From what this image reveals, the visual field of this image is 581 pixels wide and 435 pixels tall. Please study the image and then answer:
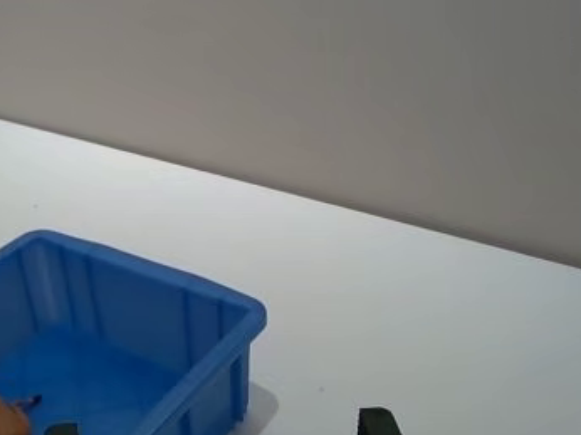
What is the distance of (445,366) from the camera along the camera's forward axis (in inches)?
16.75

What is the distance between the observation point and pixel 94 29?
651 mm

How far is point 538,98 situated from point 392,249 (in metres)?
0.148

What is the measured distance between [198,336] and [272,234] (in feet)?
0.620

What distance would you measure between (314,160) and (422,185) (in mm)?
98

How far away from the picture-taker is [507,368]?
0.425 m

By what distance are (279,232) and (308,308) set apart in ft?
0.338

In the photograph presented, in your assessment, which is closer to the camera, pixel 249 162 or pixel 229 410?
pixel 229 410

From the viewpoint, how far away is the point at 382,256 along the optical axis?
20.88 inches

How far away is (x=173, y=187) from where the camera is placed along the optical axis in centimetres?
62.6

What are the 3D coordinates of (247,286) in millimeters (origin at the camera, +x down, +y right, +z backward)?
(52, -33, -495)

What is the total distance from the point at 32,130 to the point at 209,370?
0.535 metres

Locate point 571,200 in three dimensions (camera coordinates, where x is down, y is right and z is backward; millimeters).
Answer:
(-11, 201, -510)

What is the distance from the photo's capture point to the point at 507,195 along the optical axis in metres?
0.532

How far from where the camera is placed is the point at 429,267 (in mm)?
517

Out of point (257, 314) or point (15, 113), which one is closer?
point (257, 314)

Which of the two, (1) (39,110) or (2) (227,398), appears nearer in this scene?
(2) (227,398)

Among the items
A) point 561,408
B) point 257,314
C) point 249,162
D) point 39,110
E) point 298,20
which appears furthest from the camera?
point 39,110

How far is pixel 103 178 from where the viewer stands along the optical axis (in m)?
0.640

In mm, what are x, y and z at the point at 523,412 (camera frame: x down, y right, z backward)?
(113, 133, -393)

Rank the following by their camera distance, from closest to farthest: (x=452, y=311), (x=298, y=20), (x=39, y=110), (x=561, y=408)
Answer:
(x=561, y=408) → (x=452, y=311) → (x=298, y=20) → (x=39, y=110)

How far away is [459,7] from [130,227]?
307 millimetres

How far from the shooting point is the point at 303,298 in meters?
0.484
